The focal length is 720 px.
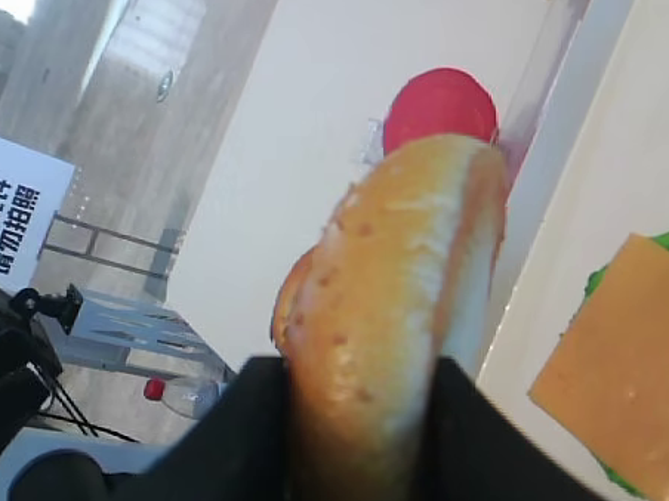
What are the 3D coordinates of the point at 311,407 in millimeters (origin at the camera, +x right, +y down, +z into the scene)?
(-3, 23, 106)

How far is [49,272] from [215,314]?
2717mm

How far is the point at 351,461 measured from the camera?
102 mm

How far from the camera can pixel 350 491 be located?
4.10 inches

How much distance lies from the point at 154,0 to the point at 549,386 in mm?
4079

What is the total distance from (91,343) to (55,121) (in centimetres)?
389.0

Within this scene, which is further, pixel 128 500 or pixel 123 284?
pixel 123 284

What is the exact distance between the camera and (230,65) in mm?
3045

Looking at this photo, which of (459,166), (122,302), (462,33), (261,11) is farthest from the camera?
(261,11)

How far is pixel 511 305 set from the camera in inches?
16.22

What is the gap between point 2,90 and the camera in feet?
16.80

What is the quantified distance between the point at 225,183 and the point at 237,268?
0.378 feet

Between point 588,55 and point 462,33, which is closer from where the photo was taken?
point 588,55

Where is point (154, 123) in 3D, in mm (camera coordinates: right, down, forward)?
(-867, -614, 3520)

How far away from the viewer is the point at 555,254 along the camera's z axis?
1.300ft

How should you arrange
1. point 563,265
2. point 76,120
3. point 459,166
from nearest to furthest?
point 459,166 < point 563,265 < point 76,120

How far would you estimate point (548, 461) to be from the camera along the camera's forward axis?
3.30 inches

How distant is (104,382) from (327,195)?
9.224ft

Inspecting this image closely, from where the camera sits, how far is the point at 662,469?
26.3 centimetres

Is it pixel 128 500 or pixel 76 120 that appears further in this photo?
pixel 76 120

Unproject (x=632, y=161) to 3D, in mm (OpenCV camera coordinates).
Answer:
(155, -46, 373)

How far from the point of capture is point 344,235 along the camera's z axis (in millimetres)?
114

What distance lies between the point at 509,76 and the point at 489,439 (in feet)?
1.36
